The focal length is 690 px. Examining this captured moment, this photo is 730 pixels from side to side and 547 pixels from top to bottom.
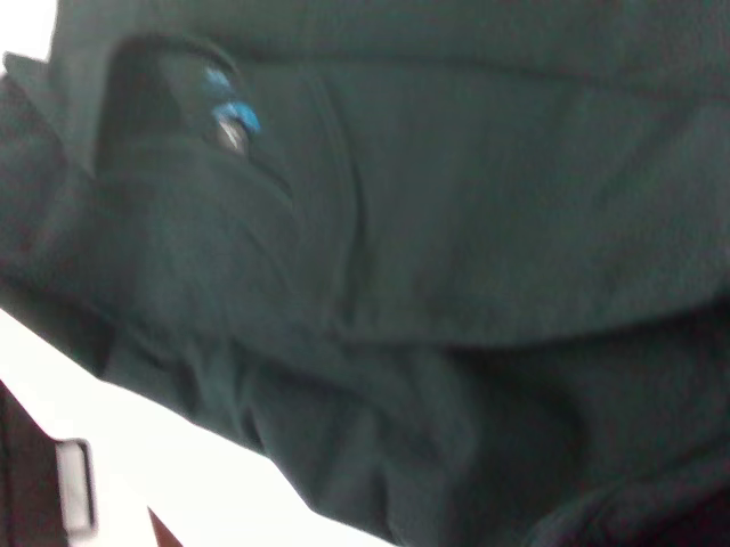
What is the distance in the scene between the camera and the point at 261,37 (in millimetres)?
335

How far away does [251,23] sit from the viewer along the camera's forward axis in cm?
34.0
